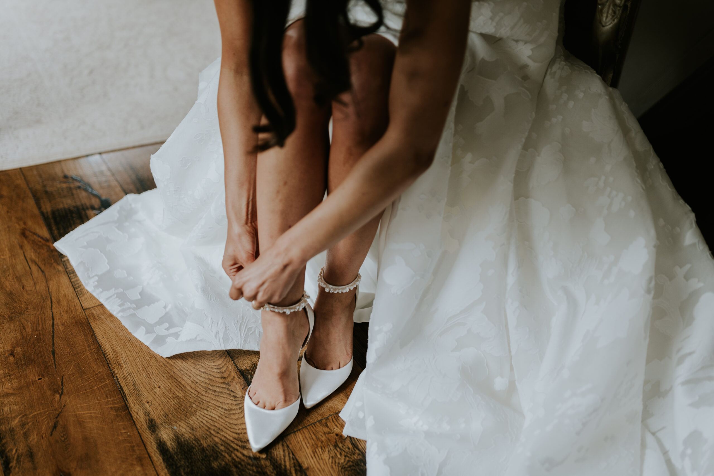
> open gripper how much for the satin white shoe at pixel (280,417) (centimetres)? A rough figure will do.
8 centimetres
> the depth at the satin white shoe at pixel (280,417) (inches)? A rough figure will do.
33 inches
